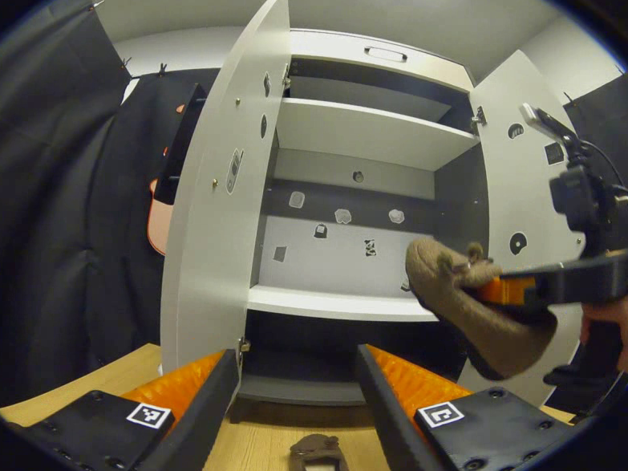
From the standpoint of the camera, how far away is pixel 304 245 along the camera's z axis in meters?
0.754

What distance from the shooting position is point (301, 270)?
0.752m

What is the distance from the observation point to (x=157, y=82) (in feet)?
3.221

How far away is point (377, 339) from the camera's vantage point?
735 mm

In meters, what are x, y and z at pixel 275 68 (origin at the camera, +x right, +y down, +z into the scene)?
(-0.064, -0.345, 0.372)

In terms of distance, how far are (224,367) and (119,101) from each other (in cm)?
147.3

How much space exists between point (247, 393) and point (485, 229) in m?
0.671

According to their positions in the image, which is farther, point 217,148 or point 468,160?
point 468,160

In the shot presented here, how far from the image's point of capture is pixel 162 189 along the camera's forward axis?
0.197 m

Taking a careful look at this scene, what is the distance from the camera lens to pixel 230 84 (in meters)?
0.189

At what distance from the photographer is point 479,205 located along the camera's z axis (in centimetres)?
54.5

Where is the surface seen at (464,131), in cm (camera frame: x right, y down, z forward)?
(43.4, -33.2, 58.3)

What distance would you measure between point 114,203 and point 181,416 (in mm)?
1136

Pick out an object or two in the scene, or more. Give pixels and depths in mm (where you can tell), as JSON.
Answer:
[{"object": "lifted shoe", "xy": [466, 302]}, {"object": "dark bottom shelf", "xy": [297, 387], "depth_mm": 483}]

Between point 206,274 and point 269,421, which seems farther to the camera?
point 269,421

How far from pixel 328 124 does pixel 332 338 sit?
2.271 feet

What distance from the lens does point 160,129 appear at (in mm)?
972

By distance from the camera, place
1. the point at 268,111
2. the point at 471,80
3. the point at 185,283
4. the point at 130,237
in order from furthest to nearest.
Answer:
the point at 130,237, the point at 471,80, the point at 268,111, the point at 185,283
